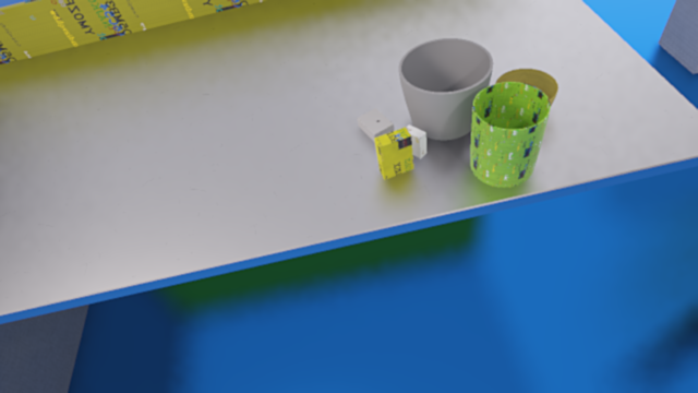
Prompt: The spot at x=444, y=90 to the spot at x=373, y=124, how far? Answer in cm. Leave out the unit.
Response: 17

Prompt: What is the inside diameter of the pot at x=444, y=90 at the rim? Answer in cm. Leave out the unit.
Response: 15

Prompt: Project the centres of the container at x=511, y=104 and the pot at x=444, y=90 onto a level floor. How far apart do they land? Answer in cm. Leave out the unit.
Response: 16

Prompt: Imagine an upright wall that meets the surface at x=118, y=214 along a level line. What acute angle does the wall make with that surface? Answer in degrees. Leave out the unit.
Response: 90

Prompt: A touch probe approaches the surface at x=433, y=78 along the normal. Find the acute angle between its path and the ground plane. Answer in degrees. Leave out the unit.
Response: 10

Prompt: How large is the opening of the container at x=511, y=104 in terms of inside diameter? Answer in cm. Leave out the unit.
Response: 11

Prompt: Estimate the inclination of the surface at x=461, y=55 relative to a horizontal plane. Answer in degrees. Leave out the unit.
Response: 84

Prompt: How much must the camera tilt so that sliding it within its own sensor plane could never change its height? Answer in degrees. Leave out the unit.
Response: 40

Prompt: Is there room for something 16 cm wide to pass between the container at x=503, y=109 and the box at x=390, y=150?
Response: no

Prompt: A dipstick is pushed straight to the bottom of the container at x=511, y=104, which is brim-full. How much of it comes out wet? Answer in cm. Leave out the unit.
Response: 13

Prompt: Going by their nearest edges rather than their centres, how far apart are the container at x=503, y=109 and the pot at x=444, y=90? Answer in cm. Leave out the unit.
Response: 2

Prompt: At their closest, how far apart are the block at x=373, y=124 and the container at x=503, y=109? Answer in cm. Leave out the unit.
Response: 16

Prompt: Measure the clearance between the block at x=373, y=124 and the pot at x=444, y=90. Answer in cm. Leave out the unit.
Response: 4

